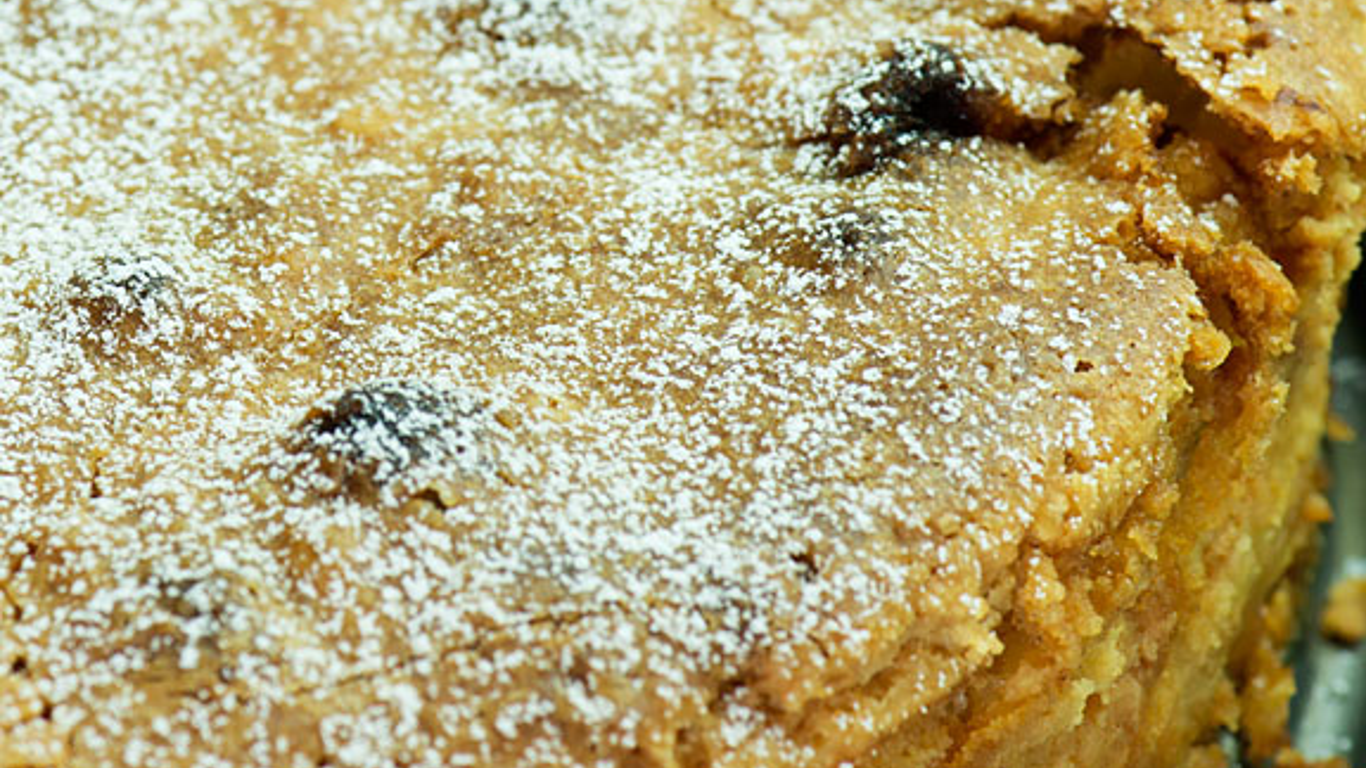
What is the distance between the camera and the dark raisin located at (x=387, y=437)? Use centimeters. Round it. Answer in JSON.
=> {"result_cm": 26}
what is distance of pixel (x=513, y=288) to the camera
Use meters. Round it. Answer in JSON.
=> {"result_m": 0.27}
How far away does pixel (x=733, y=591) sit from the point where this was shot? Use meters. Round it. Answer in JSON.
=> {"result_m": 0.25}
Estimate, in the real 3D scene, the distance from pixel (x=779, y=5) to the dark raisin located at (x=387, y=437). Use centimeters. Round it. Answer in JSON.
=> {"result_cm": 6}
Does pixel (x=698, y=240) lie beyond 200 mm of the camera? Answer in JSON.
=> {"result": true}
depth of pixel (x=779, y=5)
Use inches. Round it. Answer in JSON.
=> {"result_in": 12}
